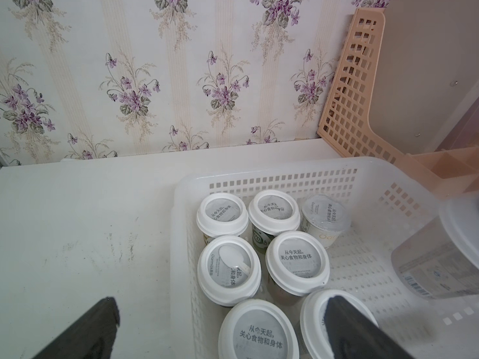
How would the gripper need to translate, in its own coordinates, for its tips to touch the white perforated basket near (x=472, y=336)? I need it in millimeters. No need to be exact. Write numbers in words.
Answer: right two hundred eighty-four millimetres, down one hundred seventy millimetres, forward eighty-five millimetres
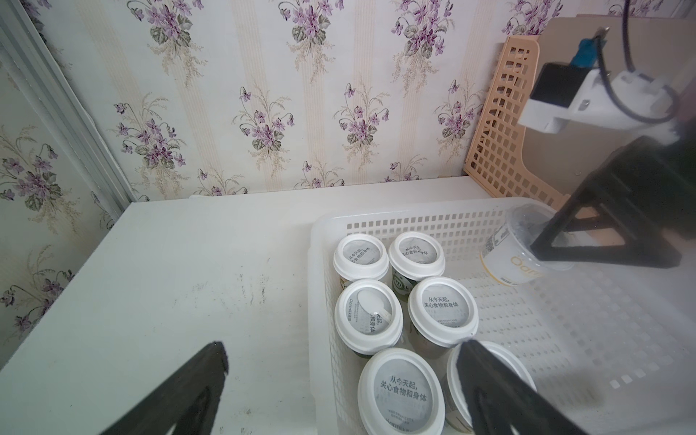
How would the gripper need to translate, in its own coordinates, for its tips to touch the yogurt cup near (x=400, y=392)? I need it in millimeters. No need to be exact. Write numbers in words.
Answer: right forty-seven millimetres, down one hundred thirty millimetres, forward fifty-eight millimetres
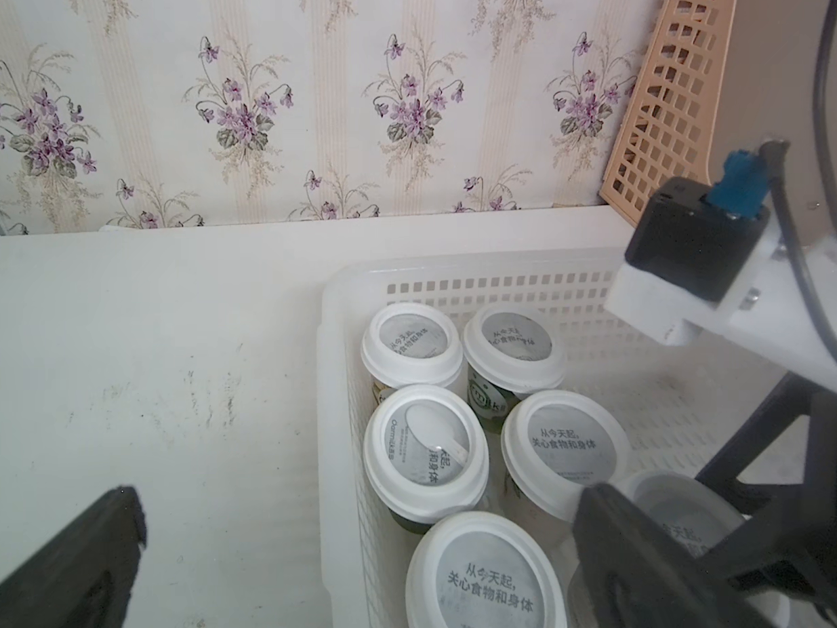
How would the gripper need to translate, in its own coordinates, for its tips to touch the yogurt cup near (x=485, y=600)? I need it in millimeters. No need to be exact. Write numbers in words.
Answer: right fifty-six millimetres, down one hundred forty millimetres, forward fifty-five millimetres
